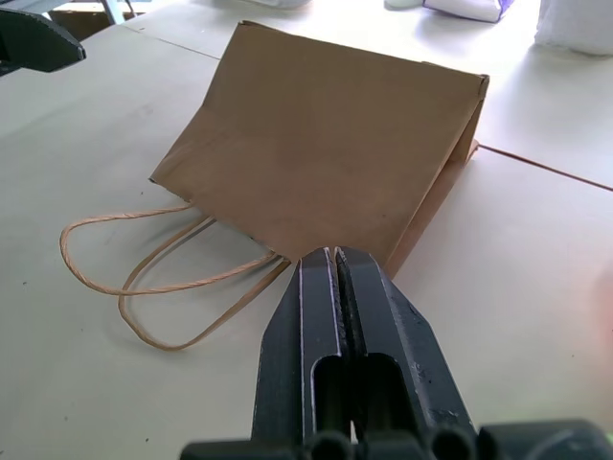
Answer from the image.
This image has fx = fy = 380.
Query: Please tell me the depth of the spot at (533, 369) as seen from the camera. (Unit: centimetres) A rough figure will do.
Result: 18 cm
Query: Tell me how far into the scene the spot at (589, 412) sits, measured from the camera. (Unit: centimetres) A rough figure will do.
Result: 17 cm
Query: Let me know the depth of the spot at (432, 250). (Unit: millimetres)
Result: 221 mm
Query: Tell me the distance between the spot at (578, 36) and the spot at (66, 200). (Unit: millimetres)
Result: 459 mm
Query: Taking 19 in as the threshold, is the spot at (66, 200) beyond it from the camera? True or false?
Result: false
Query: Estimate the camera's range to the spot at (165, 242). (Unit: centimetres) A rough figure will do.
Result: 26 cm
